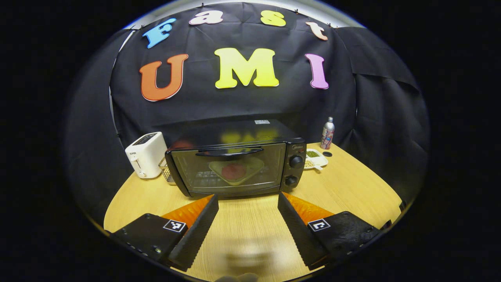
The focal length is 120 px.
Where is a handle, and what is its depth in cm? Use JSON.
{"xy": [213, 153], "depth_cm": 23.1}
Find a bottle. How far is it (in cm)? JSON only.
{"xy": [327, 133], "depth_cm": 49.3}
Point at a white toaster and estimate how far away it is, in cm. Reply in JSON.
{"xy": [145, 152], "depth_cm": 32.2}
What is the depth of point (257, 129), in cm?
32.5
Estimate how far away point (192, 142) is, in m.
0.260
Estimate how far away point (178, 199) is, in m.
0.294
